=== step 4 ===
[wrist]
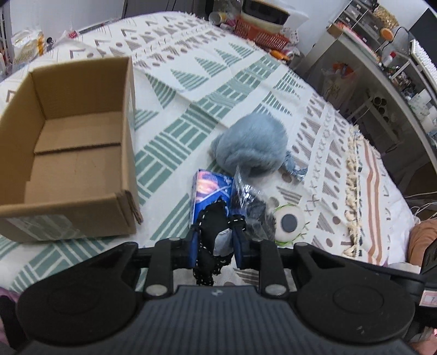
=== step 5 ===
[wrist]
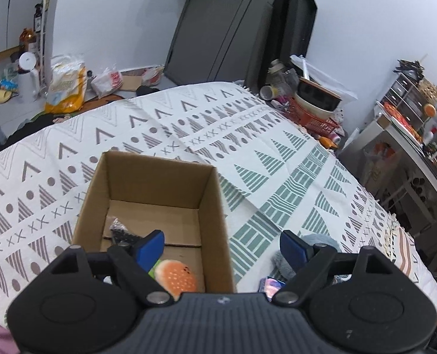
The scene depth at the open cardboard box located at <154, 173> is 0.289 m.
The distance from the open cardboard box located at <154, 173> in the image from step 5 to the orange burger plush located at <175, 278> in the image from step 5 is 0.140 m.
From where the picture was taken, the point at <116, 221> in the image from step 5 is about 0.261 m away.
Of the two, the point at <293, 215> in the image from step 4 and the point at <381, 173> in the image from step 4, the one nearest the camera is the point at <293, 215> in the image from step 4.
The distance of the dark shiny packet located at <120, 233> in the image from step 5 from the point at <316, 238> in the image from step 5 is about 0.265 m.
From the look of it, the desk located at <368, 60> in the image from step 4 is 0.388 m from the camera.
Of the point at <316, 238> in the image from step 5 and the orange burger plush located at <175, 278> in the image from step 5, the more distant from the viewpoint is the point at <316, 238> in the image from step 5.
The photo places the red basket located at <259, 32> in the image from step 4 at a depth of 0.514 m.
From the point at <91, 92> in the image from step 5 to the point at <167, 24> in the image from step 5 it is 0.716 m.
